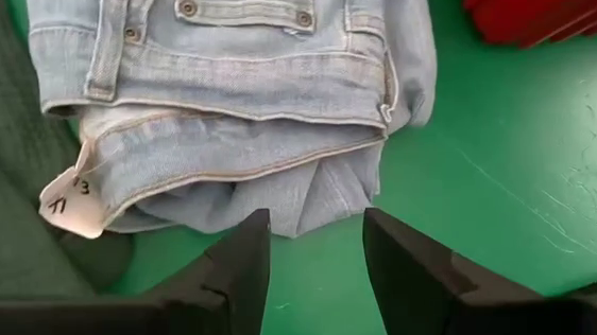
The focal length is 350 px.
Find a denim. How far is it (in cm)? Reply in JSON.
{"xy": [258, 136], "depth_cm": 18.6}
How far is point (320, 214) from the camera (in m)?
0.226
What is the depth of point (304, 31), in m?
0.197
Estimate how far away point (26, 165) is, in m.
0.188
